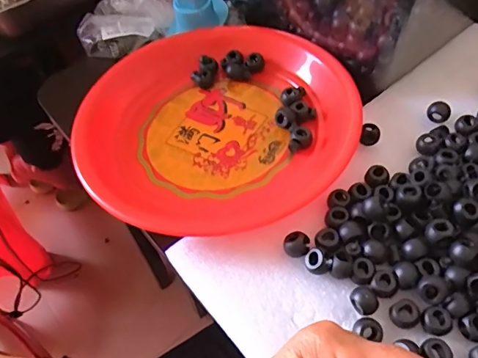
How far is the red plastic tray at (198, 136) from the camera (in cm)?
38.1
